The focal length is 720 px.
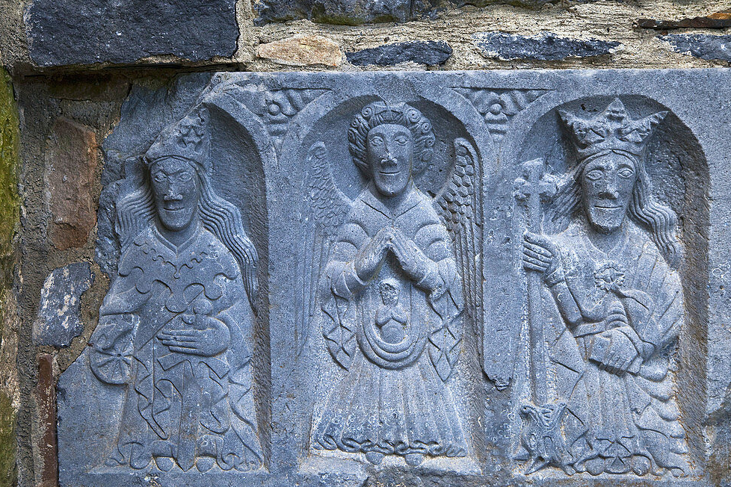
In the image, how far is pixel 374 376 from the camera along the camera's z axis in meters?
2.44

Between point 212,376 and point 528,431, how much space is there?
3.51ft

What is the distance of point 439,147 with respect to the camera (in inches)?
94.6

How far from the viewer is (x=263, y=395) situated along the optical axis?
2427 millimetres

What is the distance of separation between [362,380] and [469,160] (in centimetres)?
81

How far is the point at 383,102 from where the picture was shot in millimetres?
2321

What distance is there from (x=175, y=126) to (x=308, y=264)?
2.05ft

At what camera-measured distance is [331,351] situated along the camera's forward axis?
8.04 ft

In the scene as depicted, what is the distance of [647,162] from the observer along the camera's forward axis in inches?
94.9

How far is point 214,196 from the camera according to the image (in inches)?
95.9

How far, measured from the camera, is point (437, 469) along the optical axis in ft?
7.94

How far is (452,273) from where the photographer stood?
2.42 m

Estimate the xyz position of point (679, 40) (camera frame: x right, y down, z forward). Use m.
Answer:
(0.99, -0.64, 2.31)

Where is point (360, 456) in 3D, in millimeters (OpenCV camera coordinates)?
(-17, 723, 2438)

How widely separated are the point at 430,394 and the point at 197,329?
82 centimetres

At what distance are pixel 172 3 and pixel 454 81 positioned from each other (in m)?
0.92

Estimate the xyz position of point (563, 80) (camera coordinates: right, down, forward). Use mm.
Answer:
(621, -513, 2293)

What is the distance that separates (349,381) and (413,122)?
89 centimetres
